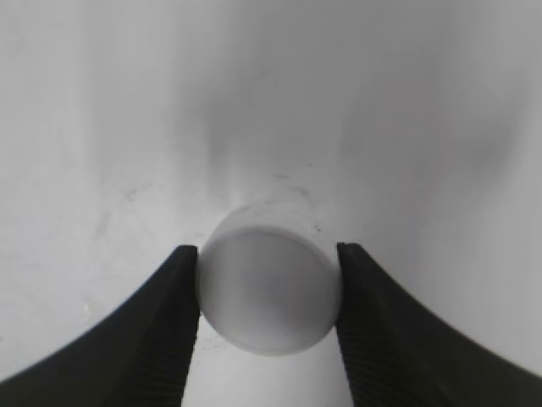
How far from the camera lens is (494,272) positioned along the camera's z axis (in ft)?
0.518

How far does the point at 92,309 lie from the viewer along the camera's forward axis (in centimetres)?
17.0

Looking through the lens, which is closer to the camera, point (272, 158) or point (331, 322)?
point (331, 322)

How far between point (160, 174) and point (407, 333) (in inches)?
4.05

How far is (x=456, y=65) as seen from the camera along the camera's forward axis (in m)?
0.133

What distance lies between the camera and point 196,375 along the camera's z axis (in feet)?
0.590

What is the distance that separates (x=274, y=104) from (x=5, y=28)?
9.0 cm

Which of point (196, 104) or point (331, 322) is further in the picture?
point (196, 104)

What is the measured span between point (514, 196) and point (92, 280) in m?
0.160

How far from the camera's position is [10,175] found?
151mm

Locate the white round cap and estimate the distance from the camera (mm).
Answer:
(269, 292), 104 mm

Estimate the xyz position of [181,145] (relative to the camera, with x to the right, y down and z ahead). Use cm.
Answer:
(-3.2, -1.5, 14.5)

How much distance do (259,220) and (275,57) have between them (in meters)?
0.058

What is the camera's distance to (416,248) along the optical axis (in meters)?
0.156

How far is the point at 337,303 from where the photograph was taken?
105mm

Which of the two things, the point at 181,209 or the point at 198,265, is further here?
the point at 181,209

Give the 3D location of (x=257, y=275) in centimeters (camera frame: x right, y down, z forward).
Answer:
(-0.4, 2.2, 10.4)

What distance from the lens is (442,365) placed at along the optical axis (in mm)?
65
